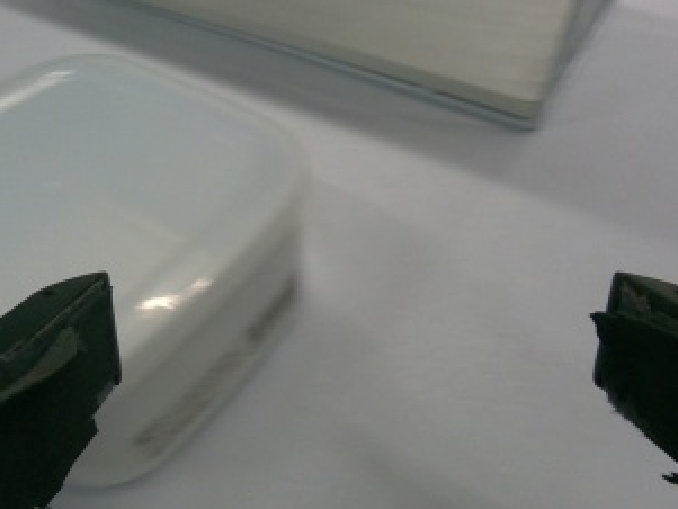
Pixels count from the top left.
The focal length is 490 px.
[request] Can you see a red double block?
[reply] no
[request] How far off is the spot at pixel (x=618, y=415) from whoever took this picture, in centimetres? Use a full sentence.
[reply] The picture puts the spot at pixel (x=618, y=415) at a depth of 16.1 centimeters.
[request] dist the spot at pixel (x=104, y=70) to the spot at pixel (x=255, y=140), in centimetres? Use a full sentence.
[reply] The direct distance between the spot at pixel (x=104, y=70) and the spot at pixel (x=255, y=140) works out to 13.1 centimeters.
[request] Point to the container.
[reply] (x=61, y=237)
